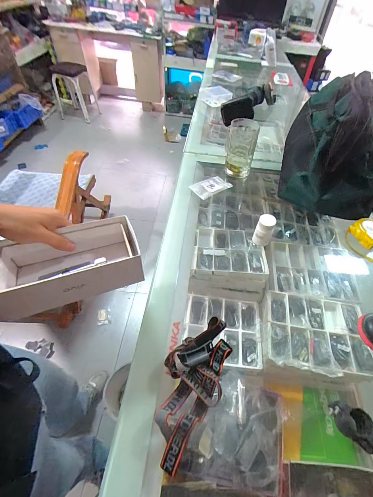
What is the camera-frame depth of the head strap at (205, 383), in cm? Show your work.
Edge pixels: (210, 318), (173, 476)
Real span across the view ~ 23.0 cm
Span in pixels = sqrt((210 - 173)**2 + (476 - 318)**2) = 162 px
Focal length ~ 240 px
Distance = focal length * real span / span in pixels = 240 * 23.0 / 162 = 34.1 cm
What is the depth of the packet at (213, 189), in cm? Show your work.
Edge pixels: (189, 187), (232, 185)
Real span across the view ~ 12.0 cm
Span in pixels = sqrt((232 - 189)**2 + (187 - 185)**2) = 43 px
Distance = focal length * real span / span in pixels = 240 * 12.0 / 43 = 67.0 cm
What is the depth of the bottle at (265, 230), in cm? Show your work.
Edge pixels: (270, 214), (258, 246)
Real span across the view ~ 7.4 cm
Span in pixels = sqrt((270 - 258)**2 + (246 - 214)**2) = 34 px
Distance = focal length * real span / span in pixels = 240 * 7.4 / 34 = 52.2 cm
